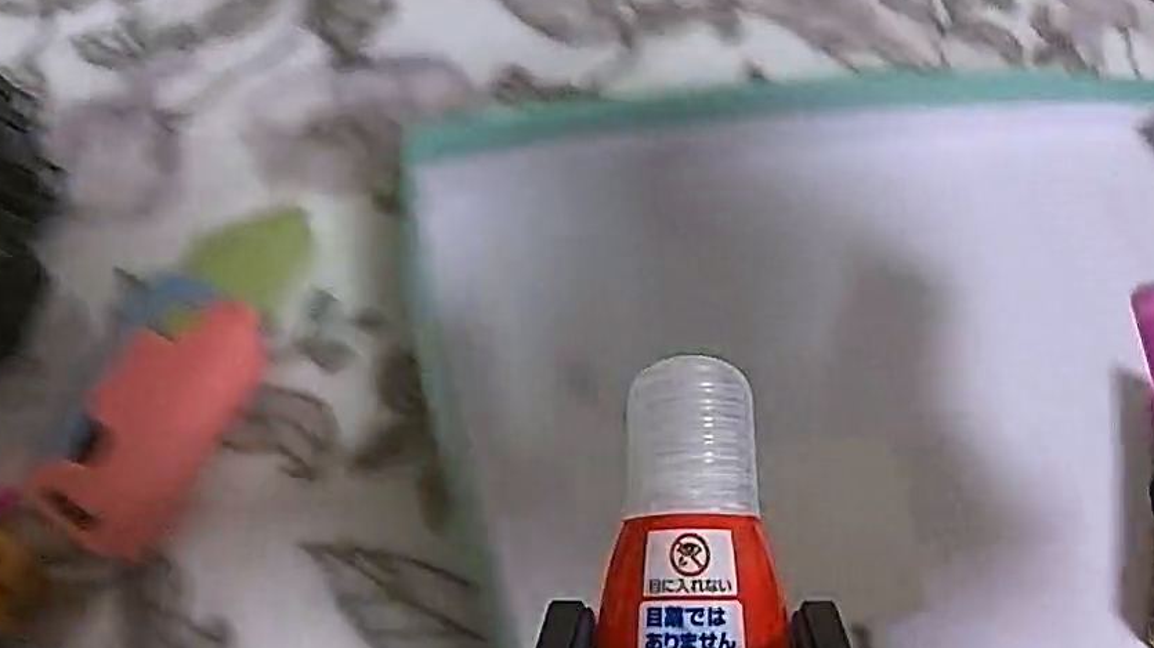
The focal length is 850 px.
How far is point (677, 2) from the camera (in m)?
0.266
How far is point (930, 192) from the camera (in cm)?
25.4
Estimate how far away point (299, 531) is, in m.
0.183
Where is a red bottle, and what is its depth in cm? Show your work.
Position in the image: (690, 630)
Endpoints: (597, 626), (787, 626)
Apparent span = 787 − 597 = 190 px
Real span ≈ 2.4 cm
Depth = focal length × real span / apparent span = 850 × 2.4 / 190 = 10.7 cm
